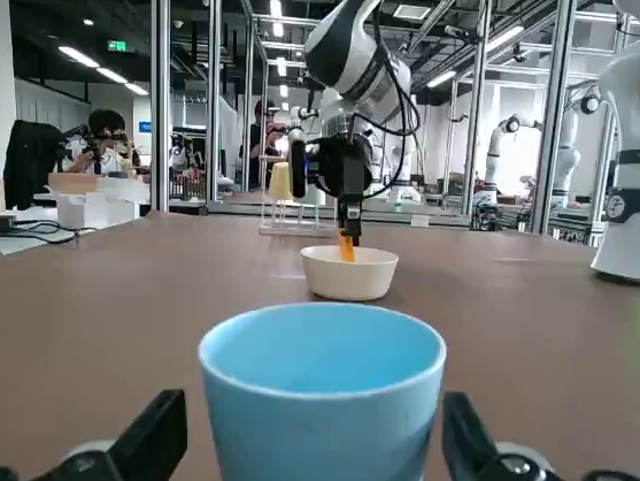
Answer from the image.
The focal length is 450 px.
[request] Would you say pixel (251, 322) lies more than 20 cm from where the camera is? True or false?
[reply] false
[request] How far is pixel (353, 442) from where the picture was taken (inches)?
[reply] 4.3 in
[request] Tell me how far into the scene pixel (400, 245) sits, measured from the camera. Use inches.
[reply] 37.4 in
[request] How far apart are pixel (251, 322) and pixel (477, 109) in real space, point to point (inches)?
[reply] 88.9 in
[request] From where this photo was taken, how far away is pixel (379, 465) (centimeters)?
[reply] 11.2 cm
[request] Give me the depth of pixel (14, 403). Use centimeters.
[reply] 25.8 cm
